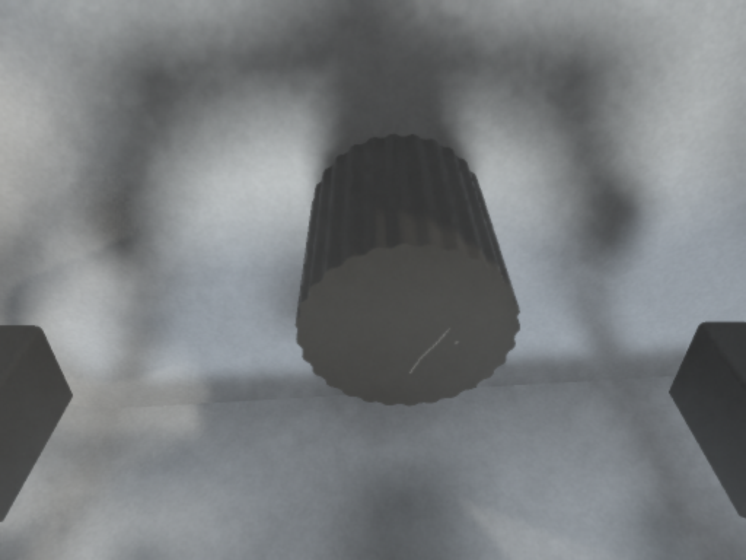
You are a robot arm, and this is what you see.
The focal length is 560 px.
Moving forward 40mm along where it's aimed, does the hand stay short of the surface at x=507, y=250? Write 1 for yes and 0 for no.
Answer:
0
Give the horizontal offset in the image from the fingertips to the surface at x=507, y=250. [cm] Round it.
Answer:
Just about 2cm to the right.
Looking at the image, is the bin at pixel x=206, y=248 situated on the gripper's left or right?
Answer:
Should be left.
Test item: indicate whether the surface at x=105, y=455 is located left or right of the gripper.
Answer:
It's left for the surface at x=105, y=455.
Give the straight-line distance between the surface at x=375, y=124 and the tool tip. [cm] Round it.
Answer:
Close to 3cm.
